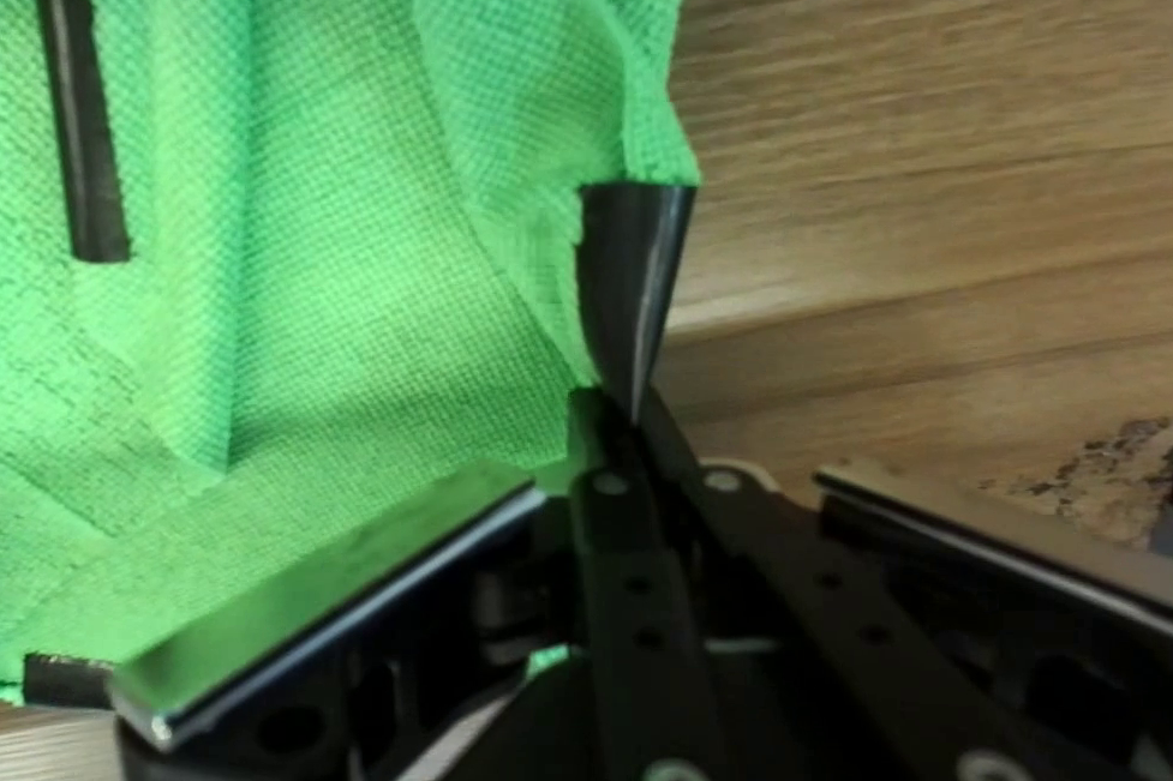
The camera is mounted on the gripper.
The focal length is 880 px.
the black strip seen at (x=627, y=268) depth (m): 0.137
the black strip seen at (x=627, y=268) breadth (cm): 1.4
